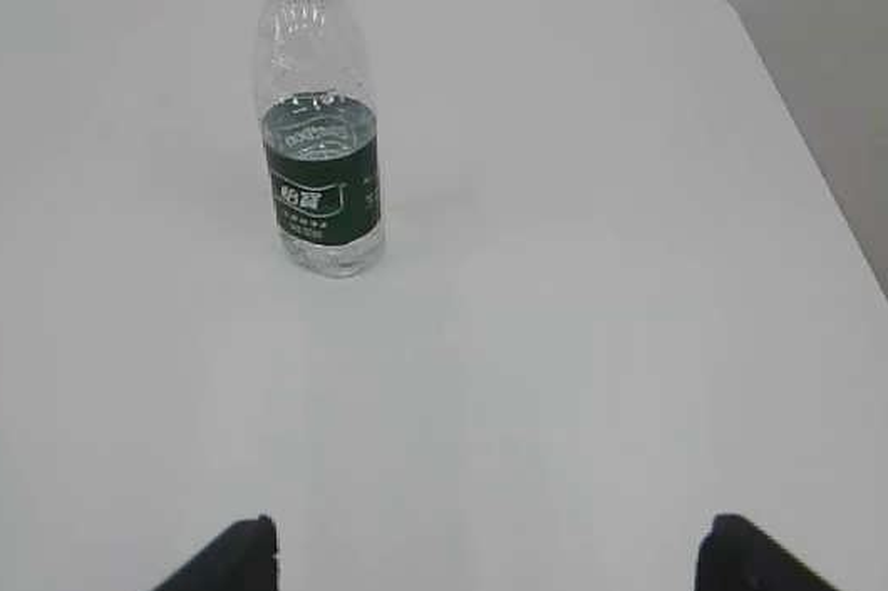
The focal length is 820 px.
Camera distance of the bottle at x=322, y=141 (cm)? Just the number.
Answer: 40.4
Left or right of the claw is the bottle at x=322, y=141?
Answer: left
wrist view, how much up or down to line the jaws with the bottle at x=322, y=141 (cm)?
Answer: up by 0.9
